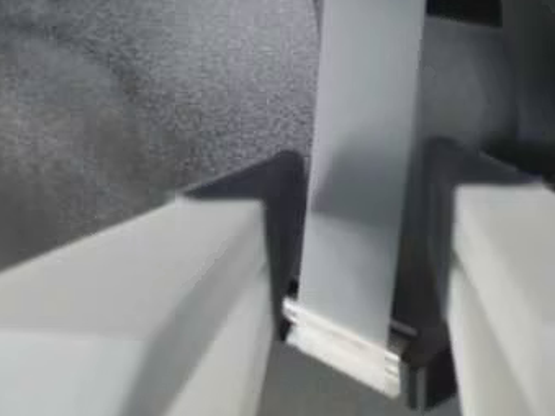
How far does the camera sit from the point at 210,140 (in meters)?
0.283

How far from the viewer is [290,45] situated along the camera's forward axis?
243mm

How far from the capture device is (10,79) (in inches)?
14.01

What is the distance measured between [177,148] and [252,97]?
4.3 centimetres

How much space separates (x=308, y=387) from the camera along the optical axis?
0.295 m

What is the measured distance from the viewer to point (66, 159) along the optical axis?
1.148 ft

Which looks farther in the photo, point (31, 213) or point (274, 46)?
point (31, 213)

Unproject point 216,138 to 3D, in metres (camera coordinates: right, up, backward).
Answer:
(-0.016, 0.019, -0.281)

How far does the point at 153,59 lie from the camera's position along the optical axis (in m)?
0.288

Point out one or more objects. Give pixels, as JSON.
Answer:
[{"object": "tape strip", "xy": [360, 159]}]

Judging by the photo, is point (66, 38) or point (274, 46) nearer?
point (274, 46)

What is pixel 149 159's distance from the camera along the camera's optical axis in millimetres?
310

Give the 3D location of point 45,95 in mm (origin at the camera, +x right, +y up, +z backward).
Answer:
(-76, 37, -343)

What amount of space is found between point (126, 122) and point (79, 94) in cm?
2.4

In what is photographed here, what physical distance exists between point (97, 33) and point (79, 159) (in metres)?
0.054

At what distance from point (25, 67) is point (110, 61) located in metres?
0.053

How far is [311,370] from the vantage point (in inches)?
11.44
